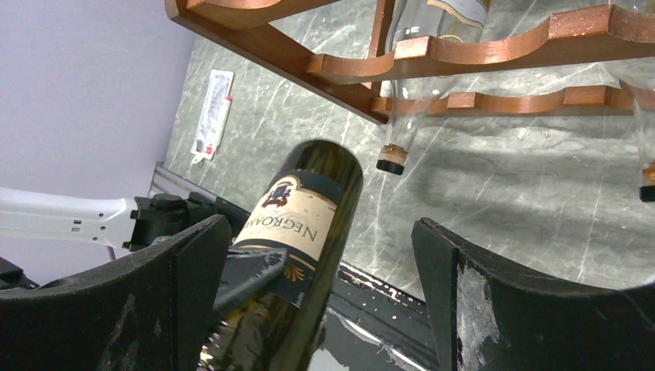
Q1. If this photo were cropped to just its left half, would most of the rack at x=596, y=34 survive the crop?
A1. no

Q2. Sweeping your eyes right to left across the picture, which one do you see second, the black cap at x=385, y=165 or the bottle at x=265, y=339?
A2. the bottle

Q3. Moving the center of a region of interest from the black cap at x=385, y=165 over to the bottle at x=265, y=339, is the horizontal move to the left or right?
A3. left

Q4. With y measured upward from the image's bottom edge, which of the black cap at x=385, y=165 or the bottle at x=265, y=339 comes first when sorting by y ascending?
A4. the bottle

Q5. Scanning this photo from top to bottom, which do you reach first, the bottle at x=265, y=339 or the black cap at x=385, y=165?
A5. the black cap

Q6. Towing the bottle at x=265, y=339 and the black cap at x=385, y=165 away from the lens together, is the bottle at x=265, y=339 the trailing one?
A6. yes

